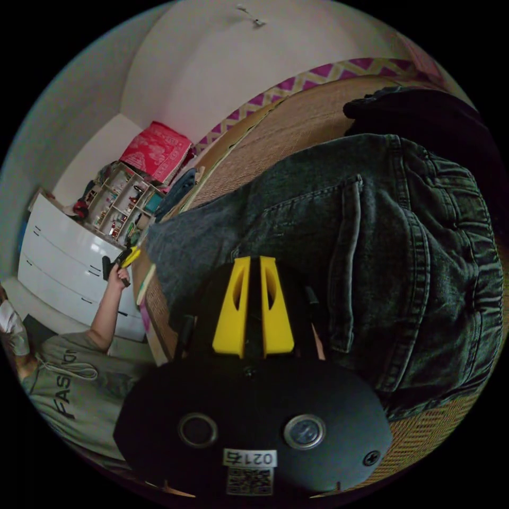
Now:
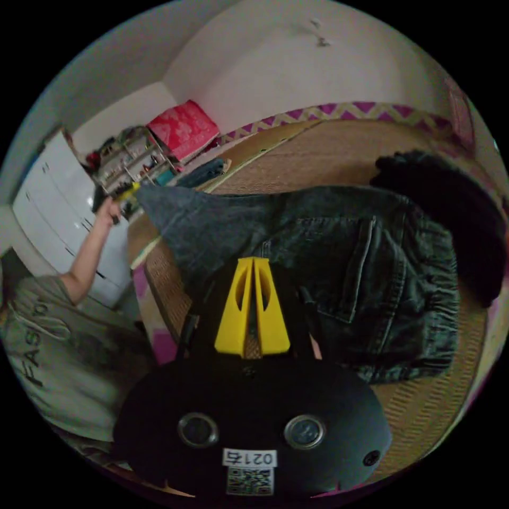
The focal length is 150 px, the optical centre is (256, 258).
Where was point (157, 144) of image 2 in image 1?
[136, 173]
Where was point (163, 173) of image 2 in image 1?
[151, 199]
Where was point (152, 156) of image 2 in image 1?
[135, 186]
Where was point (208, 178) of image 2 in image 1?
[185, 193]
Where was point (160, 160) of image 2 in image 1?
[144, 188]
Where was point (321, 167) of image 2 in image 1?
[286, 140]
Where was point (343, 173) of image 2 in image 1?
[310, 137]
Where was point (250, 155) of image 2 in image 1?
[220, 156]
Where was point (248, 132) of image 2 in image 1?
[218, 134]
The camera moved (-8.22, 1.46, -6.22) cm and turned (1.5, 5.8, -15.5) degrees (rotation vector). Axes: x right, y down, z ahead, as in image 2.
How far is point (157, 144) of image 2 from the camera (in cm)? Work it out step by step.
In image 1: (136, 173)
Lens distortion: too large to triangulate
Depth by eye: about 166.5 cm
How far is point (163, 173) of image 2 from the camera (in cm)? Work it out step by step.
In image 1: (151, 199)
Lens distortion: too large to triangulate
Depth by eye: about 202.4 cm
